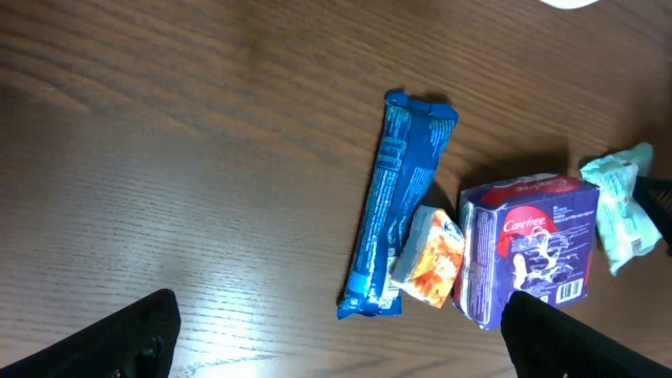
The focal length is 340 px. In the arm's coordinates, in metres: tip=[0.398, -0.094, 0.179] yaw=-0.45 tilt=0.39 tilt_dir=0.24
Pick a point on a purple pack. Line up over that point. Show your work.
Purple pack: at (528, 214)
Spot straight below the gripper: (264, 184)
Gap right in the image ≈ 0.206 m
Gap up in the image ≈ -0.024 m
Image right, in the arm's axes = (cos(yaw), sin(yaw)) = (cos(-0.45), sin(-0.45)) = (0.900, -0.435)
Image up, in the arm's axes = (-sin(yaw), cos(yaw)) = (0.435, 0.900)
Move = gap right * image right + gap up * image up = 0.206 * (0.900, -0.435) + (-0.024) * (0.435, 0.900) = (0.175, -0.111) m
Goal = tip + move = (0.398, -0.094) + (0.175, -0.111) = (0.573, -0.205) m
Distance to move = sqrt(0.175^2 + (-0.111)^2) = 0.207 m
Already lined up (within 0.02 m)? 0.207 >= 0.02, so no
